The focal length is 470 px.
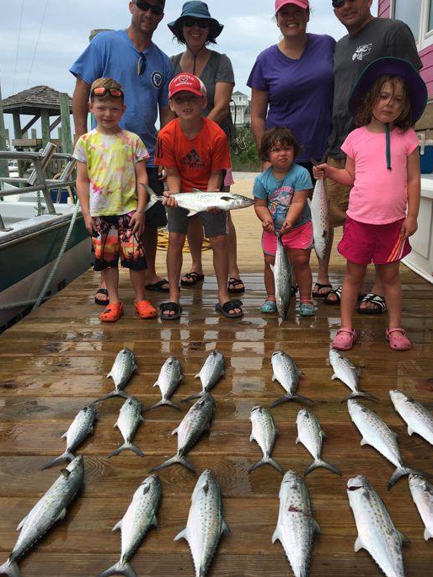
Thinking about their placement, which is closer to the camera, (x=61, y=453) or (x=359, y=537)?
(x=359, y=537)

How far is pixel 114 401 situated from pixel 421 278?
3.51 m

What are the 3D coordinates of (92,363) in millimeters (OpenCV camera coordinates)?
(-791, 476, 3064)

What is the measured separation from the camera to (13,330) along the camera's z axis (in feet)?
11.9

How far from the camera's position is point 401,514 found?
68.6 inches

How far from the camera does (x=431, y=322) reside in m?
3.61

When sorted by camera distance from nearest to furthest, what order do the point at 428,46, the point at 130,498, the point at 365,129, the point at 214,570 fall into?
the point at 214,570
the point at 130,498
the point at 365,129
the point at 428,46

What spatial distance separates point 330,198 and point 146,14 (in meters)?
2.08

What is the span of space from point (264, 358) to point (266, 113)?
2.07 metres

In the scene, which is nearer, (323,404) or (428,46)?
(323,404)

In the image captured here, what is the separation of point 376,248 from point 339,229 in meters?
5.19

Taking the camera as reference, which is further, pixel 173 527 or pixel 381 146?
pixel 381 146

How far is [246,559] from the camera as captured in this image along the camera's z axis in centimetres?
158

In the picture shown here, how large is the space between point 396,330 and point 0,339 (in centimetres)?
278

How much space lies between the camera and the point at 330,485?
1.91m

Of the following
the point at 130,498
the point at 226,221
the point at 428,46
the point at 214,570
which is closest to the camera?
the point at 214,570

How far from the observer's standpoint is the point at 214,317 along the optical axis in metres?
3.85

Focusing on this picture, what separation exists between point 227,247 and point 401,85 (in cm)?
190

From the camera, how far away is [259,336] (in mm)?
3460

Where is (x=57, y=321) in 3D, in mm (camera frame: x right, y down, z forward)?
(-1268, 260, 3837)

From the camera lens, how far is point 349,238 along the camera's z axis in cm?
314

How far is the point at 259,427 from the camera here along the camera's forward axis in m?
2.22

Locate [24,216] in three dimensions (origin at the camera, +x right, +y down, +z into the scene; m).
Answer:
(-2.71, -1.02, 6.76)
